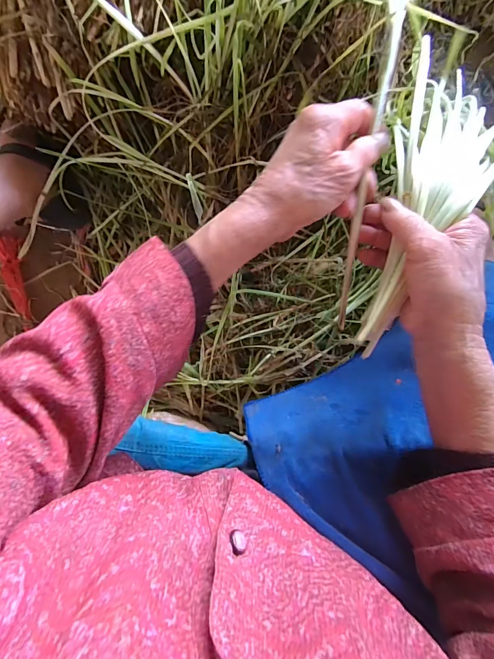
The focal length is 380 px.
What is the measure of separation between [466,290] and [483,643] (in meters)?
0.196

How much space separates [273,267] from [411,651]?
423mm

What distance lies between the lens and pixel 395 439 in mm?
315

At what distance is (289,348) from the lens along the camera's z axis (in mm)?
532

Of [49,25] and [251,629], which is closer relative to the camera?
[251,629]

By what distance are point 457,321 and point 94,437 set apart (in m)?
0.224

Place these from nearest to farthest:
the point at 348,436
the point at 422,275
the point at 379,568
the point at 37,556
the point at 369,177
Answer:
the point at 37,556
the point at 422,275
the point at 369,177
the point at 379,568
the point at 348,436

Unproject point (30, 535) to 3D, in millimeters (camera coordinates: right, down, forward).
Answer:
(-90, 85, 177)

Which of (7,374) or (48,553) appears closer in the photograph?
(48,553)

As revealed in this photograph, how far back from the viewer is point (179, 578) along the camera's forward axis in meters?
0.204

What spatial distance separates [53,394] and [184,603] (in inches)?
4.79

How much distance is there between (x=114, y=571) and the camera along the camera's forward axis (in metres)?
0.186

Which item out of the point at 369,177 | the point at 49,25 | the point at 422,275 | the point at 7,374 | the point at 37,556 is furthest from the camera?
the point at 49,25

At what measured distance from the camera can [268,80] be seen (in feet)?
1.328

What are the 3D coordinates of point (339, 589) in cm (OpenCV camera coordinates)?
(5.0, 13.6, 21.6)

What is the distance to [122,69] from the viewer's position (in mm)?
408

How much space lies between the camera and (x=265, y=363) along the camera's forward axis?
535 millimetres

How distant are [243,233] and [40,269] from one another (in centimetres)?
48.2

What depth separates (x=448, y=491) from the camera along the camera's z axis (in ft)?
0.801

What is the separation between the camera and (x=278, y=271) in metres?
0.546

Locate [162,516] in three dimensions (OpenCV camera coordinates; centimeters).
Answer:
(-4.5, 9.9, 22.0)

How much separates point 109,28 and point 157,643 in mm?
502

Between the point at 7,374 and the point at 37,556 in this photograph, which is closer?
the point at 37,556
